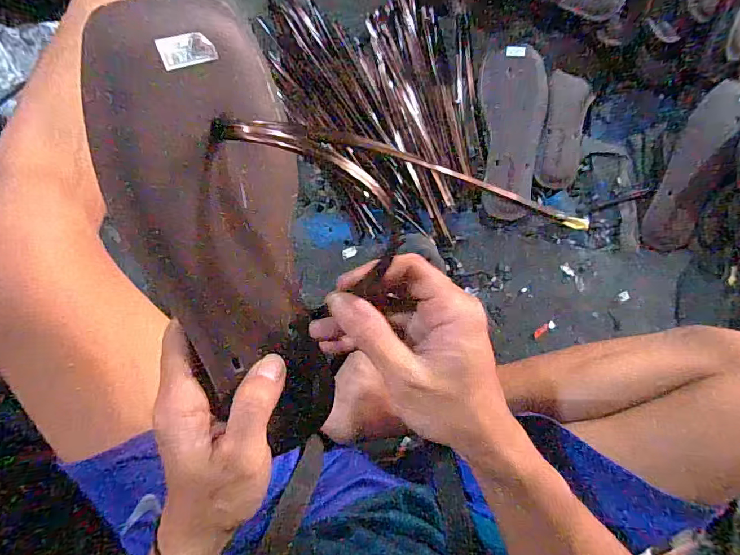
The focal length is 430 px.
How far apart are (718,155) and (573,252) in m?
0.233

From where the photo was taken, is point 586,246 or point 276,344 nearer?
point 276,344

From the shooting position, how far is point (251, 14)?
53.3 centimetres

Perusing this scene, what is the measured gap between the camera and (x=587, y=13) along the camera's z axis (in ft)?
1.777

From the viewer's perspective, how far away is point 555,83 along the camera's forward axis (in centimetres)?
57.4

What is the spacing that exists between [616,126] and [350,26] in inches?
15.13

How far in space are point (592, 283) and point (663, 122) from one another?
24.1 cm

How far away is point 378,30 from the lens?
0.556m

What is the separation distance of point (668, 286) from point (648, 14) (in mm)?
363

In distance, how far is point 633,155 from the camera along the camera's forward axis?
0.599 metres

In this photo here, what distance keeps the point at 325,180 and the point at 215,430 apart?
379 mm

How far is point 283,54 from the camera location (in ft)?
1.779

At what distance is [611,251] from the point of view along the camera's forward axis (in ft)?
1.934

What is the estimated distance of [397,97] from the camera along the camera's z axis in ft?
1.842

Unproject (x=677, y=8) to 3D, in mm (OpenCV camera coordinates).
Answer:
(384, -335, 530)

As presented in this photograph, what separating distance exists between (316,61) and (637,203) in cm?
48.1

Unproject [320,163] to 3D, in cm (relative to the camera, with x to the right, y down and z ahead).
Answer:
(-6.2, -14.5, 55.4)

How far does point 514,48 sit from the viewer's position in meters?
0.565

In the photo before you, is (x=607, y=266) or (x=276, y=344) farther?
(x=607, y=266)

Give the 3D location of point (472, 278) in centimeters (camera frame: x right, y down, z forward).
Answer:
(13.6, 0.1, 57.3)
